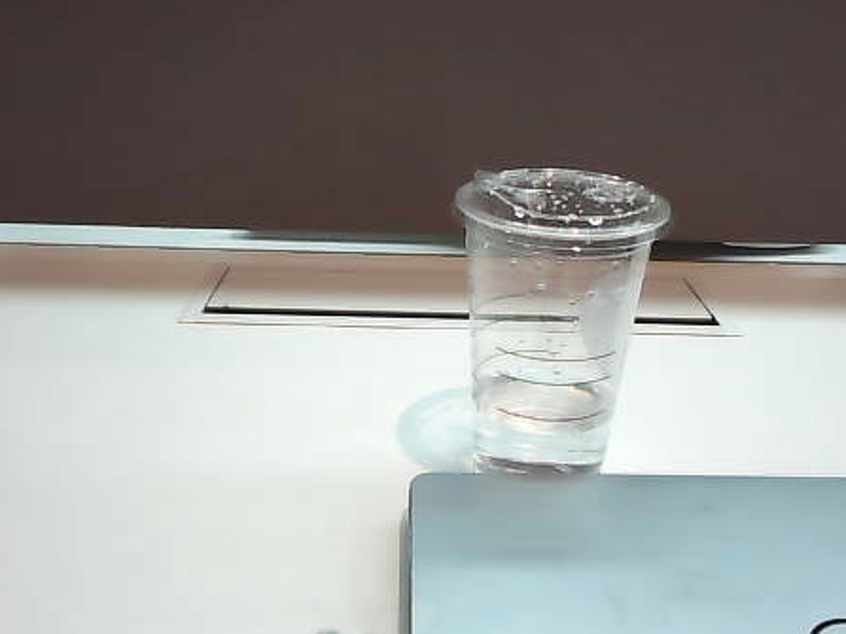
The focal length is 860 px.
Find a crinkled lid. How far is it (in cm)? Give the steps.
Location: (570, 205)
Endpoints: (456, 197), (668, 210)
Size in pixels = √((668 - 456)² + (210 - 197)²) = 212 px
True size ≈ 9.2 cm
Distance = focal length × true size / size in pixels = 860 × 9.2 / 212 = 37.3 cm
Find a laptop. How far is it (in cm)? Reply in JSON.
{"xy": [835, 617], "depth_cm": 32.4}
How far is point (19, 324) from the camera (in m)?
0.59
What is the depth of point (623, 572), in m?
0.34
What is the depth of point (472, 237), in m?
0.38
